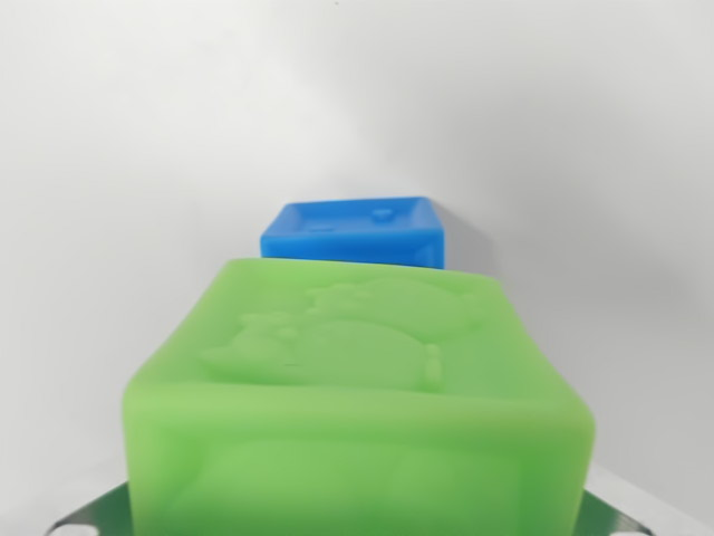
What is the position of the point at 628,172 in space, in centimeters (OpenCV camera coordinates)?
(9.9, -3.7, 21.4)

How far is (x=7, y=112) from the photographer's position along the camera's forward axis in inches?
8.19

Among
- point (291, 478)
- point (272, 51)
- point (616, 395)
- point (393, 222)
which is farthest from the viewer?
point (616, 395)

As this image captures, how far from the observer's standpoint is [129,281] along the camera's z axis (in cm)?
22.5

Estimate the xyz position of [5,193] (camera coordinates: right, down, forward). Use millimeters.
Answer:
(-137, -29, 216)

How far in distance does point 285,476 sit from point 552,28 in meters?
0.19

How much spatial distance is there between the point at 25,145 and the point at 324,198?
112 mm

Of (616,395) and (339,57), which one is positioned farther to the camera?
(616,395)

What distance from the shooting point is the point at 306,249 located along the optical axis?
0.558 ft

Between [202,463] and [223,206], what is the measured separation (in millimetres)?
158

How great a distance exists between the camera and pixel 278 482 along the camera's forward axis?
0.234 ft

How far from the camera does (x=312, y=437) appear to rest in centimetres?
6.9

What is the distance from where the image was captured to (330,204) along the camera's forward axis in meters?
0.21

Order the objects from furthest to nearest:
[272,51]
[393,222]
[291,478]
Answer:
1. [272,51]
2. [393,222]
3. [291,478]

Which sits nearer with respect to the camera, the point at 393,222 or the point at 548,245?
the point at 393,222

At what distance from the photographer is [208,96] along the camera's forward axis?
0.678 feet

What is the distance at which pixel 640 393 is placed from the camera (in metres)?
0.24

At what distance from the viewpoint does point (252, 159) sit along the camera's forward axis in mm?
213

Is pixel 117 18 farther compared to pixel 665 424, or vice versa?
pixel 665 424

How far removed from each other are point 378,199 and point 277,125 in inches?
1.83

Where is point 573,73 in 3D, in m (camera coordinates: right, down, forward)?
(0.075, -0.071, 0.204)

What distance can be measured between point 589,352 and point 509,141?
3.66 inches

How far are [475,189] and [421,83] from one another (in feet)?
0.14
